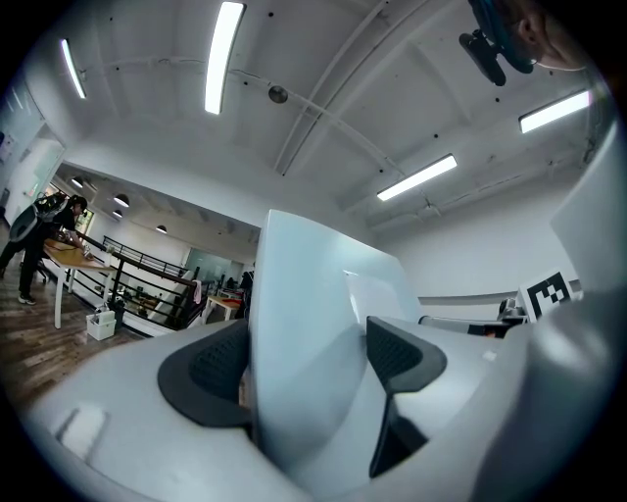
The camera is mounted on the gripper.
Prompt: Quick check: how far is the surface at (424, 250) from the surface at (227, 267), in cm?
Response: 729.3 cm

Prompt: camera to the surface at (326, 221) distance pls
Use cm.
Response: 321.8 cm

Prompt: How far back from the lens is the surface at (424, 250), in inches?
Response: 105.3 in

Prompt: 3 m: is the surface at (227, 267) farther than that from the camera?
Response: yes

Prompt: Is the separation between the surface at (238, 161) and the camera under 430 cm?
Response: yes

